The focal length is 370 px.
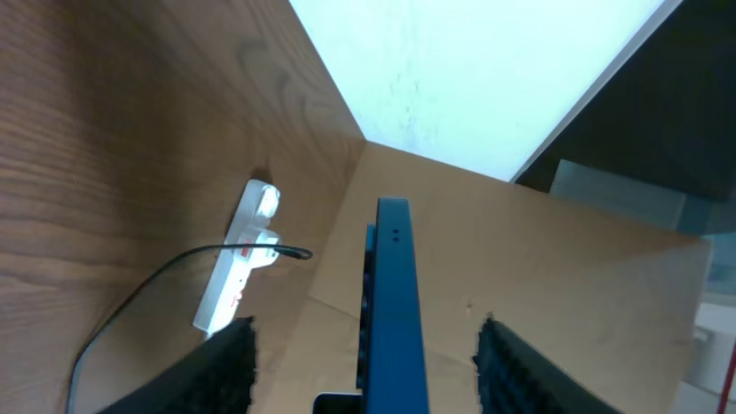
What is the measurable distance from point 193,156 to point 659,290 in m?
0.857

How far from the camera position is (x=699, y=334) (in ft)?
8.121

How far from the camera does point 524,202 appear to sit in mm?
818

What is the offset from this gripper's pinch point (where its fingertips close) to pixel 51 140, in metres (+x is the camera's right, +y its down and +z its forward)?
(-0.213, -0.078, 0.152)

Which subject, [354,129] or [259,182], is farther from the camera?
[354,129]

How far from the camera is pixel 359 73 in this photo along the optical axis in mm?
576

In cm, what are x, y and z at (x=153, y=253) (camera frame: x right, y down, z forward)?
(-21.8, 4.6, 37.2)

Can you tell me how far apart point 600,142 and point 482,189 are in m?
0.248

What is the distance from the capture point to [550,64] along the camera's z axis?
15.33 inches

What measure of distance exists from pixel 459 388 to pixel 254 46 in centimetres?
73.7

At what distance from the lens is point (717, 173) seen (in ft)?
2.124

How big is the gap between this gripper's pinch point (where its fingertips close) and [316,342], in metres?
0.829

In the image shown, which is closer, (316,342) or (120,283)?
(120,283)

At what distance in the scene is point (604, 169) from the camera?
0.802 metres

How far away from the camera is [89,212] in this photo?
29.0 centimetres

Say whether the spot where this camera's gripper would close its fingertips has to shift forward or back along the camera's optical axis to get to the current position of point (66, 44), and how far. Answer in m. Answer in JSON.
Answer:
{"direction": "forward", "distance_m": 0.141}

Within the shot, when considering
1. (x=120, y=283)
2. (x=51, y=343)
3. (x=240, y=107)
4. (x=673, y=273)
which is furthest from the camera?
(x=673, y=273)

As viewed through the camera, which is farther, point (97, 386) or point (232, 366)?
point (97, 386)

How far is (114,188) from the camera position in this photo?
0.999 feet

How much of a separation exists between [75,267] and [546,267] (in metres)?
0.783

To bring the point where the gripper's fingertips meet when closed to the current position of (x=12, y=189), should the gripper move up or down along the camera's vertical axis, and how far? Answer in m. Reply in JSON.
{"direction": "up", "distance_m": 0.045}

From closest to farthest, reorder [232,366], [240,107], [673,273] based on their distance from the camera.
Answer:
[232,366] → [240,107] → [673,273]

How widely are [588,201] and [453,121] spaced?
0.427 m

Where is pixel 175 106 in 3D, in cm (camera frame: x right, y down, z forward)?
(-17.8, -9.2, 33.7)

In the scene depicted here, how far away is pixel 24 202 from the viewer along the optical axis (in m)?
0.244

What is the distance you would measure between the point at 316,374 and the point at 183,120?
0.686 metres

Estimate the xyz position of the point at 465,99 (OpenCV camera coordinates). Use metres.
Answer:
(0.134, -0.153, 0.530)
